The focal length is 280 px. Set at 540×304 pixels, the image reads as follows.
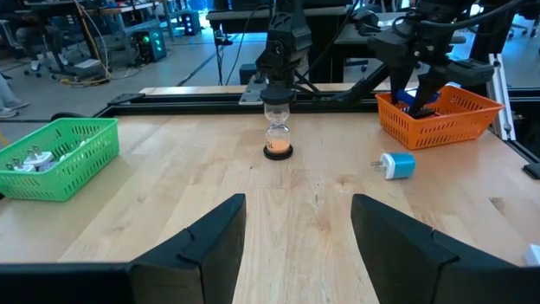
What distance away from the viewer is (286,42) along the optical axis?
0.38 m

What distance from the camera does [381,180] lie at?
1.188 feet

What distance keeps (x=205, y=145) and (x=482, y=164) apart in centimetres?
40.8

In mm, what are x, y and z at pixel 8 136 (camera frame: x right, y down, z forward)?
(-2238, -133, 2394)

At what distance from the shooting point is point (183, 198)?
14.04 inches

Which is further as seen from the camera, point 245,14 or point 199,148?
point 245,14

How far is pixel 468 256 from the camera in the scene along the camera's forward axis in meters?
0.06

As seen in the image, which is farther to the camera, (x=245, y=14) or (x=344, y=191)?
(x=245, y=14)

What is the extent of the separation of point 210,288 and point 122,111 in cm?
62.2

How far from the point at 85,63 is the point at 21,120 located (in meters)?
1.31

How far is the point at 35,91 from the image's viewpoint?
131.83 inches

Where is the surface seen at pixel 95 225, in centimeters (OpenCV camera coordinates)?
(-20.3, 8.6, 32.4)

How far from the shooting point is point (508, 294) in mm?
43

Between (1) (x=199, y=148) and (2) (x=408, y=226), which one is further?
(1) (x=199, y=148)

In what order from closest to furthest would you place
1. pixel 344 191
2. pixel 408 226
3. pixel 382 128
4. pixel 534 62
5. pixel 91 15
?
pixel 408 226
pixel 344 191
pixel 382 128
pixel 534 62
pixel 91 15

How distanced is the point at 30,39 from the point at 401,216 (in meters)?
4.75

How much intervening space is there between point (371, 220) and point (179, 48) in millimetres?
5268

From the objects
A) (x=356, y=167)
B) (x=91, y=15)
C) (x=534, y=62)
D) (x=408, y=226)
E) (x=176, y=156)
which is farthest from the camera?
(x=91, y=15)

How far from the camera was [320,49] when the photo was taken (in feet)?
2.77

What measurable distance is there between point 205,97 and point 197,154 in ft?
0.69

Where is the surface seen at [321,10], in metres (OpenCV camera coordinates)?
(0.146, -0.398, 0.790)

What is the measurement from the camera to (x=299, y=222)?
0.31 meters

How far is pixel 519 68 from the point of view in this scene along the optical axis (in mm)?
2879
